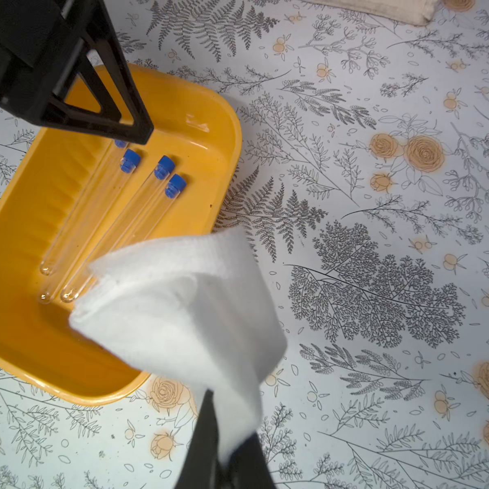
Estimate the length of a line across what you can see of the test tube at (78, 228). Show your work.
Physical size: about 15.3 cm
Endpoints: (40, 289), (128, 149)
Apparent size = sqrt((128 - 40)^2 + (289 - 149)^2) = 165 px
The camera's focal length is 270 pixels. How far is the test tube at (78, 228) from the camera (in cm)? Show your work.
Distance = focal length * physical size / apparent size = 270 * 15.3 / 165 = 25.0 cm
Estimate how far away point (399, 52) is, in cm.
31.2
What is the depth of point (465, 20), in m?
0.319
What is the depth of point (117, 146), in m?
0.290
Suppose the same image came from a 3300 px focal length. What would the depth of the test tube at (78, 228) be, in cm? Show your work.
Distance = focal length * physical size / apparent size = 3300 * 15.3 / 165 = 306.0 cm
